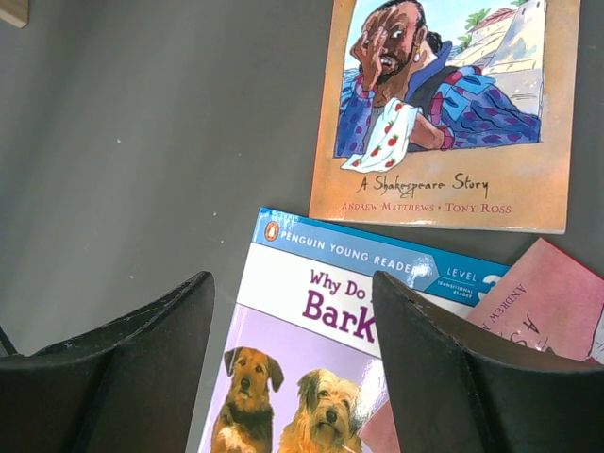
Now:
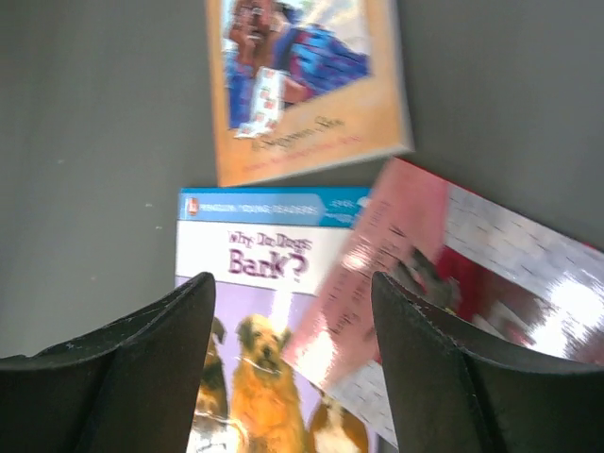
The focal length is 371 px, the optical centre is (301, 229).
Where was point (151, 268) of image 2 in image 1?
hidden
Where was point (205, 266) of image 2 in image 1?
[273, 302]
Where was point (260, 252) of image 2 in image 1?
[347, 303]
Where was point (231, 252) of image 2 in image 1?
[310, 294]
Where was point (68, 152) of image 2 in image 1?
[134, 135]
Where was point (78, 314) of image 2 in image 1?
[110, 311]
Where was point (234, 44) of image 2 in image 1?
[361, 64]
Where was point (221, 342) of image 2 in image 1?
[276, 389]
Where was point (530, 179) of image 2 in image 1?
out of view
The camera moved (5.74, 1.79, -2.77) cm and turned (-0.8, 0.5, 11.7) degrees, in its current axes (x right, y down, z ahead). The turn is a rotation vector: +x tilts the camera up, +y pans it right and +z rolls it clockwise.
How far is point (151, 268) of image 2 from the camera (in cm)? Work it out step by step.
Same point in image 1: hidden, so can't triangulate
Estimated depth ≈ 28.7 cm
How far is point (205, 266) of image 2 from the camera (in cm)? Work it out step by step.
Same point in image 1: (273, 302)
Lens distortion: small
With the camera's turn undone = (273, 302) rotated by (0.8, -0.5, -11.7) degrees = (285, 301)
Shift in x = 285 - 205 = 80 px
Pixels from centre = 285 - 301 = -16 px
Depth = (focal length · move right - pixels from centre · move ahead) / shift = (371 · 5.74 - (-16) · (-2.77)) / 80 = (2129.54 - 44.32) / 80 = 2085.22 / 80 = 26.1 cm
